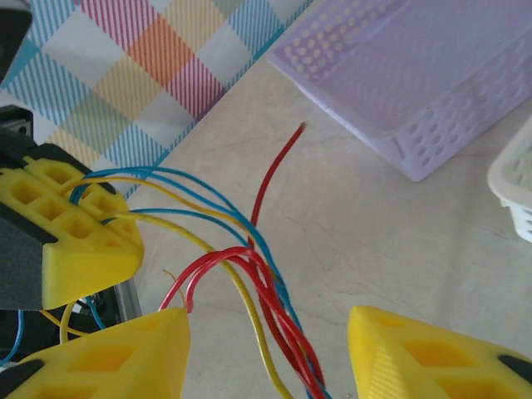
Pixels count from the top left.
I'm the arm. In my wrist camera, how far is the lilac basket at (416, 75) above or below where I'm pointing? No need to be exact. Write numbers in words. Answer: Up by four centimetres.
What's the fingertip-to-target distance if the target is the white basket at (510, 170)? No need to be exact. Write numbers in words. Answer: Eighteen centimetres.
Left or right of the claw is the lilac basket at (416, 75)? Answer: Right.
